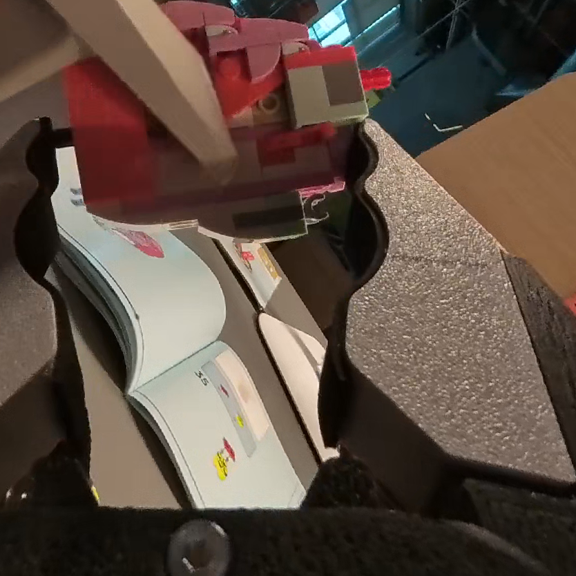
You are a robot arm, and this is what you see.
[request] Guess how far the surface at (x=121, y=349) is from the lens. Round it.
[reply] Roughly 28 cm
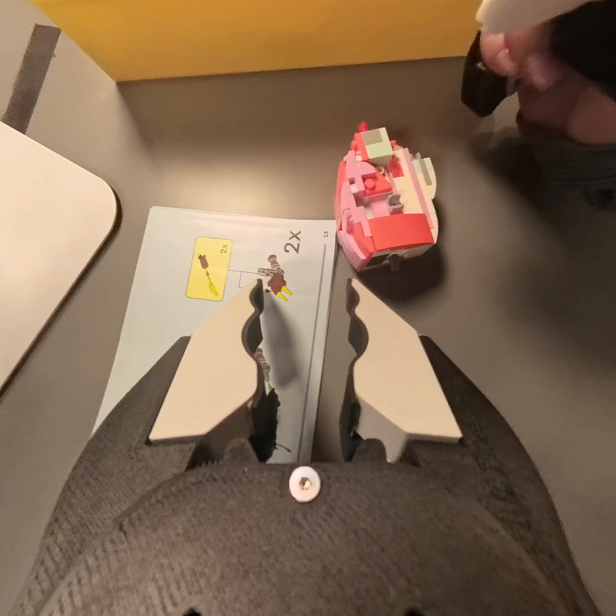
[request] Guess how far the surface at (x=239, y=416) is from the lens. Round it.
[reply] Roughly 7 cm
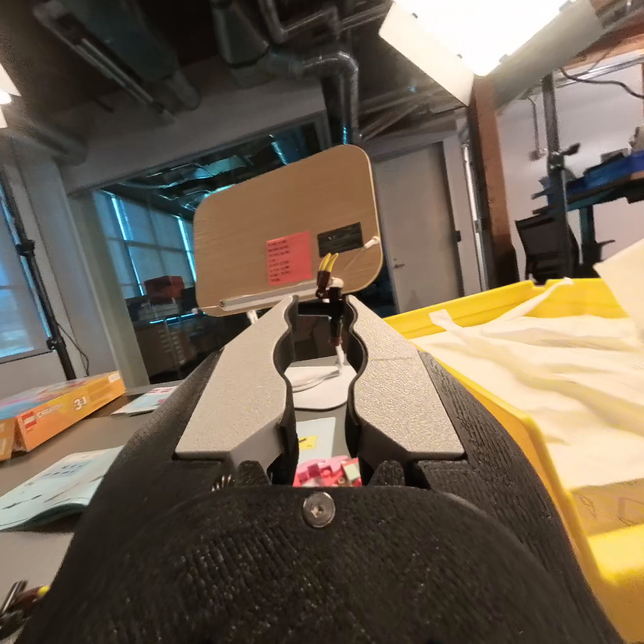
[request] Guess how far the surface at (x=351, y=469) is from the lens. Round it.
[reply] Roughly 19 cm
